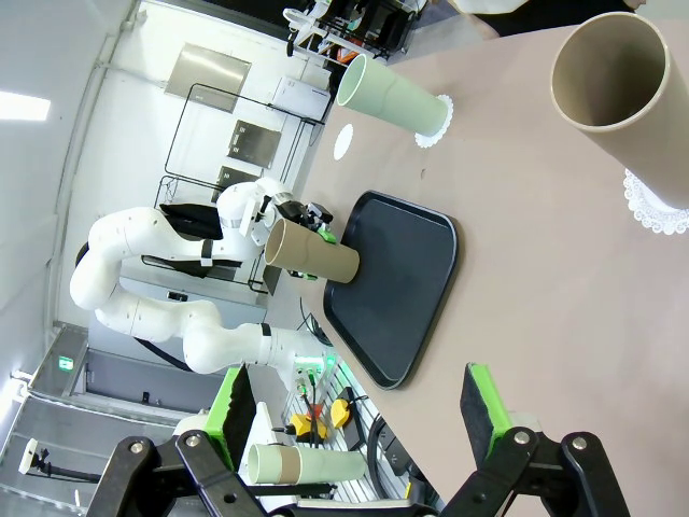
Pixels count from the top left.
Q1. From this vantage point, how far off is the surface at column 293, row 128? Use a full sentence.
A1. Seen from the camera, the surface at column 293, row 128 lies at a depth of 418.5 cm.

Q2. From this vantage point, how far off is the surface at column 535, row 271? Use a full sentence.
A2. Seen from the camera, the surface at column 535, row 271 lies at a depth of 37.2 cm.

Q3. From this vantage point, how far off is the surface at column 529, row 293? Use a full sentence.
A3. Seen from the camera, the surface at column 529, row 293 lies at a depth of 37.5 cm.

